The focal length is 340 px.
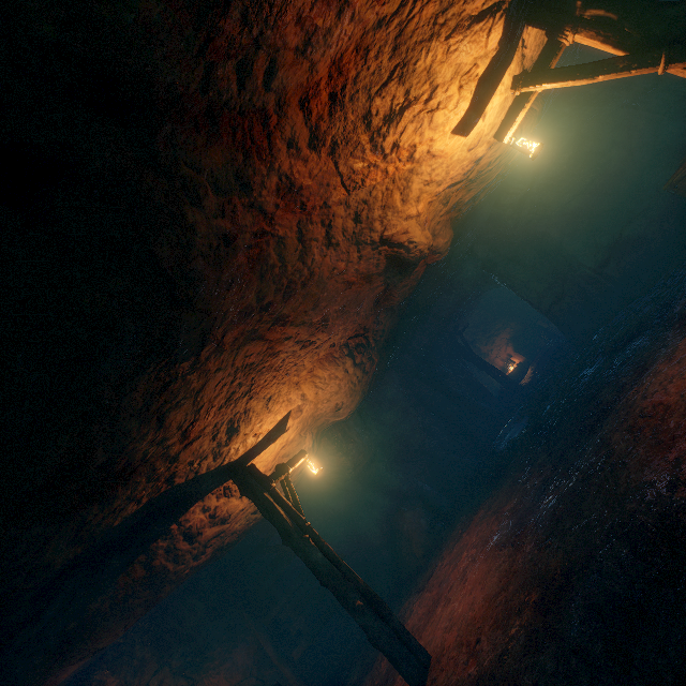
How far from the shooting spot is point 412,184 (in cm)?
594

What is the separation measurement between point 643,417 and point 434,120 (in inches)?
206

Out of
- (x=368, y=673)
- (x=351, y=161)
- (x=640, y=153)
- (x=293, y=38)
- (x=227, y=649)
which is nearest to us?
(x=293, y=38)

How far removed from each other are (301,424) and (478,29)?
8.68 m

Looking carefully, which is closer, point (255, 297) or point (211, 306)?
point (211, 306)

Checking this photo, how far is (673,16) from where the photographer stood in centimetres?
370

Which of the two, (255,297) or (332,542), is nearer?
(255,297)

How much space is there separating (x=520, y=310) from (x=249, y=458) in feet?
65.3

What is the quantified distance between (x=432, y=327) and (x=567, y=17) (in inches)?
440

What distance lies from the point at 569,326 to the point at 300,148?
12140 millimetres

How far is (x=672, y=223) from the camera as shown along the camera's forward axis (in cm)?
966

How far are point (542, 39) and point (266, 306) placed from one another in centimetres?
602

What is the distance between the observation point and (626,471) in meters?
4.49

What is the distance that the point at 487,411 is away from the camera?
15.1 m

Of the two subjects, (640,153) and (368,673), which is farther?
(640,153)

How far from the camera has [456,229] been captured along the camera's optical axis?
10000 mm

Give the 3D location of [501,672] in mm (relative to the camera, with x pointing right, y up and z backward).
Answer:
(1849, -3855, -4012)

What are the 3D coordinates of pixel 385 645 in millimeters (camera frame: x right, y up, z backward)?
(694, -4966, -5625)

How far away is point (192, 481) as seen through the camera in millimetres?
6133

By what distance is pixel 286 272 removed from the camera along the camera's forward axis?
5375 mm

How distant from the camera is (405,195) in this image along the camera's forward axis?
6.04 m

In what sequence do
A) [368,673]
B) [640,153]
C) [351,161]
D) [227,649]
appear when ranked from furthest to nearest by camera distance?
[227,649] → [640,153] → [368,673] → [351,161]

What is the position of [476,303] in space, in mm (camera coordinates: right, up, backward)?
(7471, 2190, -19203)
